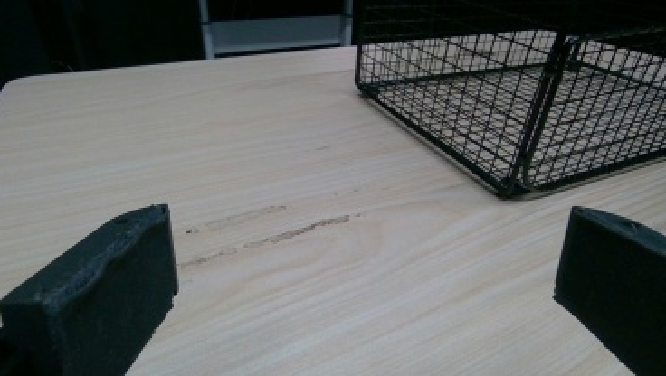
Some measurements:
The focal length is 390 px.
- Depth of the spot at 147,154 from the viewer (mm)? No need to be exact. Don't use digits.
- Two hundred eighty-four millimetres.
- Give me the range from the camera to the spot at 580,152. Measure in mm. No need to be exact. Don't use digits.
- Two hundred eighty-six millimetres.
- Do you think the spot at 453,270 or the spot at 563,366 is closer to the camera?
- The spot at 563,366.
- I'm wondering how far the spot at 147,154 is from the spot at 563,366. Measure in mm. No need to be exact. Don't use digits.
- Two hundred seventy-eight millimetres.
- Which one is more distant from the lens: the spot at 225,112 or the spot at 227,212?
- The spot at 225,112.
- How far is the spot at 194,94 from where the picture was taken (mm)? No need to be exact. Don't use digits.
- Three hundred eighty-seven millimetres.
